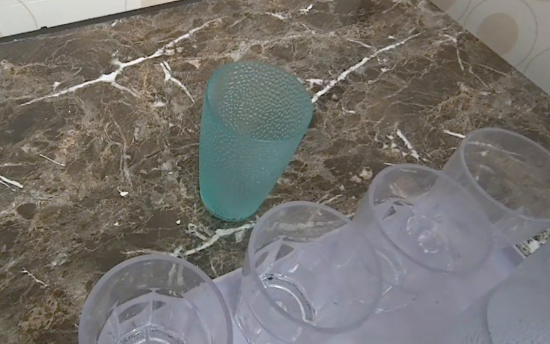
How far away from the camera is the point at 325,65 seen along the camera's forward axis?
55.5cm

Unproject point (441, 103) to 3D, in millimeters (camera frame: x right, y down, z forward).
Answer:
(186, -74, 561)

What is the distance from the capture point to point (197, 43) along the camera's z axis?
0.521 meters

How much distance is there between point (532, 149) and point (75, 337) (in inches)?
15.09

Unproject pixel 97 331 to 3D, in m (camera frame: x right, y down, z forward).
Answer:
(-0.099, 0.084, 0.218)

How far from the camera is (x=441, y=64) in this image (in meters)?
0.609

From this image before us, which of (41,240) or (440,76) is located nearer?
(41,240)

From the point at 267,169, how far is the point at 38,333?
204 millimetres

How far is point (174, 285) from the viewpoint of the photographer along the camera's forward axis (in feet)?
0.856

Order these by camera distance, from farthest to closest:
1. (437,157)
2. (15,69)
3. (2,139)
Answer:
(437,157), (15,69), (2,139)

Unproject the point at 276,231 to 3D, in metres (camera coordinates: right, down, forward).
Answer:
(-0.001, 0.039, 0.301)

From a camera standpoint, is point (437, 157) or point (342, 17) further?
point (342, 17)

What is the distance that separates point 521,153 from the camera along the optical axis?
0.396m

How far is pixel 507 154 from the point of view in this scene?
0.401 metres

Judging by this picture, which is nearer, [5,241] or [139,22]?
[5,241]

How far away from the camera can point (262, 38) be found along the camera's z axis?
0.559 m

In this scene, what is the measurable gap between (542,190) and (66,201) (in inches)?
15.30

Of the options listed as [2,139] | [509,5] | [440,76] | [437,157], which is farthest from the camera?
[509,5]

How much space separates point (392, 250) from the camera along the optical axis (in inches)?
11.65

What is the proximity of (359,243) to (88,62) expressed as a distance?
351 millimetres

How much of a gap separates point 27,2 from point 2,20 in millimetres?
37

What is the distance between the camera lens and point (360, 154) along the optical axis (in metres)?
0.477

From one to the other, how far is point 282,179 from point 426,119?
0.666 ft
